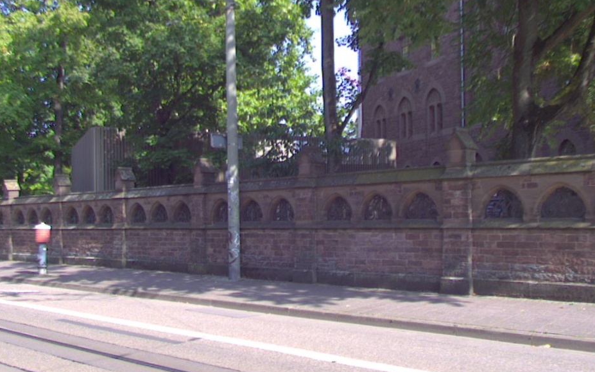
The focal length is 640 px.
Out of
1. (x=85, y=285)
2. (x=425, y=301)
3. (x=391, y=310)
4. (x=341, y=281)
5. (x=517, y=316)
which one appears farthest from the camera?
(x=85, y=285)

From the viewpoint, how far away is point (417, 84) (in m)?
37.5

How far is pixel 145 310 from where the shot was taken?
1096cm

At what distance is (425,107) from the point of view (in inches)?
1450

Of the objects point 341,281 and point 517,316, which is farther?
point 341,281

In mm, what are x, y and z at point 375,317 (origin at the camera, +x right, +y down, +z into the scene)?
(1146, 1880, 9401)

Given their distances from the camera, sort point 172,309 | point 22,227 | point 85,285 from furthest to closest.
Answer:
point 22,227 > point 85,285 > point 172,309

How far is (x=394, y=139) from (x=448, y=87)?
562 cm

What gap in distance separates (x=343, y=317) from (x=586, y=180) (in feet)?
14.0

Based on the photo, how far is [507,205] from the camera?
12.8 metres

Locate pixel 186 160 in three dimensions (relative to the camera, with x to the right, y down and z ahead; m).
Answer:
(-3.55, -0.79, 20.40)

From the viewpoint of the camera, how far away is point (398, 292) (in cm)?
1168

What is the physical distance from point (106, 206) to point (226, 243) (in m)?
5.33

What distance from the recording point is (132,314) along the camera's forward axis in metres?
10.2

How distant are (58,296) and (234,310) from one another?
4645 mm

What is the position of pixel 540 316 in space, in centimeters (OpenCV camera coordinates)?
(336, 176, 894)

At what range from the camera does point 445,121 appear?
1386 inches

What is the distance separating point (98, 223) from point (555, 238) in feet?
43.7

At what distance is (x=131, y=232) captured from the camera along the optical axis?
17.9 metres

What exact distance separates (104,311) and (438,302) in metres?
5.53

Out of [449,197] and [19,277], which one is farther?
[19,277]

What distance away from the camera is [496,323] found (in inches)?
334

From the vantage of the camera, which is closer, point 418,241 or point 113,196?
point 418,241
